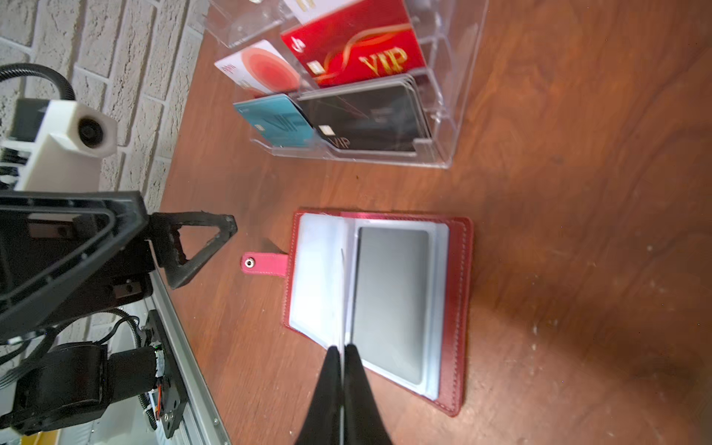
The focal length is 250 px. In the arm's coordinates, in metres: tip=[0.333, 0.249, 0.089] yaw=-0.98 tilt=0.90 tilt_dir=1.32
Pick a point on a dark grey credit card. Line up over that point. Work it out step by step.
Dark grey credit card: pixel (389, 300)
Where the gripper would land: (418, 321)
Offset right in the image ≈ -0.019 m
Offset up in the image ≈ 0.009 m
Image right, in the arm's axes = (cos(yaw), sin(yaw)) = (cos(-0.98), sin(-0.98)) = (0.557, -0.830)
Image up, in the arm's axes = (-sin(yaw), cos(yaw)) = (0.830, 0.557)
Move = offset right * image right + offset up * image up = -0.019 * (0.557, -0.830) + 0.009 * (0.830, 0.557) = (-0.003, 0.021) m
Goal = tip + move = (0.333, 0.249) + (-0.003, 0.021) = (0.330, 0.270) m
Length of the move = sqrt((-0.003)^2 + 0.021^2) = 0.021 m
Lined up before the move (within 0.02 m)? 0.021 >= 0.02, so no
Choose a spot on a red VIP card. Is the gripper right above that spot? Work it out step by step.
Red VIP card: pixel (354, 42)
Where the gripper would land: (418, 321)
Offset right in the image ≈ -0.009 m
Offset up in the image ≈ 0.150 m
Image right, in the arm's axes = (cos(yaw), sin(yaw)) = (cos(-0.98), sin(-0.98)) = (0.557, -0.830)
Image up, in the arm's axes = (-sin(yaw), cos(yaw)) = (0.830, 0.557)
Move = offset right * image right + offset up * image up = -0.009 * (0.557, -0.830) + 0.150 * (0.830, 0.557) = (0.119, 0.091) m
Goal = tip + move = (0.333, 0.249) + (0.119, 0.091) = (0.452, 0.340) m
Length of the move = sqrt(0.119^2 + 0.091^2) = 0.150 m
Lined up (within 0.02 m)? 0.150 >= 0.02, so no
